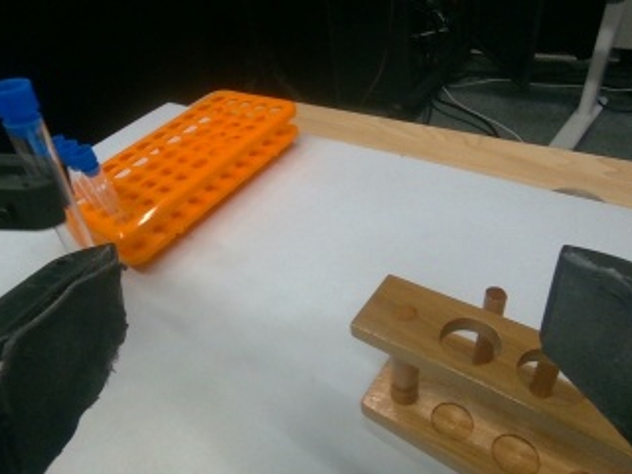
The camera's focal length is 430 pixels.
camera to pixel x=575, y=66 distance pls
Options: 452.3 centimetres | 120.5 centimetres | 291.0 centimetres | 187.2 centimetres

187.2 centimetres

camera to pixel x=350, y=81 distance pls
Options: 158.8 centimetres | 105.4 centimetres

158.8 centimetres

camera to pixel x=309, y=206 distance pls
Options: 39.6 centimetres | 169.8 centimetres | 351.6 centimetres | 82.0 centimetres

39.6 centimetres

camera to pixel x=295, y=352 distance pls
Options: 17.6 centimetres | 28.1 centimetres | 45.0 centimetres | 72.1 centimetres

28.1 centimetres

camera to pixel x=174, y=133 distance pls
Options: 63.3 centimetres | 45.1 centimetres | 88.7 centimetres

45.1 centimetres

